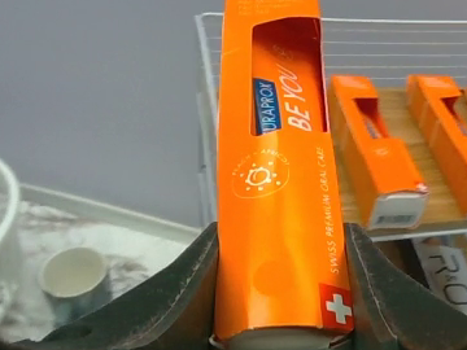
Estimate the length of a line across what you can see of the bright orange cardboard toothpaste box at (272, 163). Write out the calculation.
Physical size ≈ 3.1 cm
Edges: (218, 163), (334, 163)
Apparent size = 334 − 218 = 116 px
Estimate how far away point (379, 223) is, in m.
0.342
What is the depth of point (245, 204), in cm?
12.4
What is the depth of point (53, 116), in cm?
81.3
